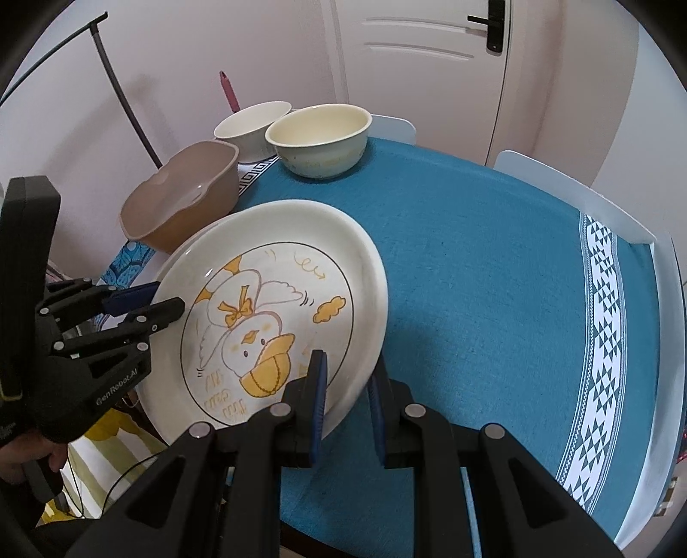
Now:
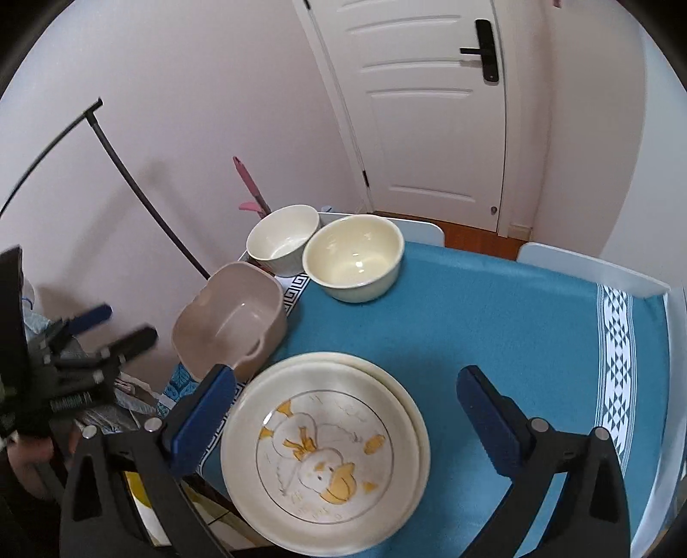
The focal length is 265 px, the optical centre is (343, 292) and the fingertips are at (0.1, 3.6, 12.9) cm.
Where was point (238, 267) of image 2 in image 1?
[201, 144]
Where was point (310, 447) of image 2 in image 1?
[246, 310]
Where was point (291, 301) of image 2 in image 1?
[248, 182]
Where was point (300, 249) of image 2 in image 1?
[266, 127]
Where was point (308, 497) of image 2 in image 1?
[226, 383]
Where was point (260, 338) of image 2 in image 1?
[205, 186]
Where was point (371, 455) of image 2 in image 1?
[321, 324]
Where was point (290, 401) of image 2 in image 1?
[240, 257]
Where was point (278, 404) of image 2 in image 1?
[227, 261]
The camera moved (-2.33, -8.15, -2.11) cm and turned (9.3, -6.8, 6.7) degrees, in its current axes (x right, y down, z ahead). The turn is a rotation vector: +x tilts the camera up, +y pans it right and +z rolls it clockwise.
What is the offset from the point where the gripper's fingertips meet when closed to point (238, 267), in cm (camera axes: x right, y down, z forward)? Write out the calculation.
Match in image 1: (201, 144)
Lens distortion: too large to triangulate
Depth ≈ 30.5 cm
Right of the camera ≈ -12.8 cm
Down from the camera ≈ -3.1 cm
Offset = (right, down, depth) - fingertips = (-12.8, -3.1, 30.5) - (0.1, 3.6, 12.9) = (-12.9, -6.7, 17.6) cm
If I closed now, would that point be between the fingertips? no
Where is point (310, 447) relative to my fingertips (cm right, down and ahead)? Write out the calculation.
Match in image 1: (246, 310)
Lens distortion: too large to triangulate
Depth ≈ 20.1 cm
Right of the camera ≈ -2.9 cm
Down from the camera ≈ 13.4 cm
Offset = (right, down, depth) - fingertips = (-2.9, 13.4, 20.1) - (0.1, 3.6, 12.9) = (-3.0, 9.8, 7.2) cm
If I closed now, would that point be between the fingertips? no
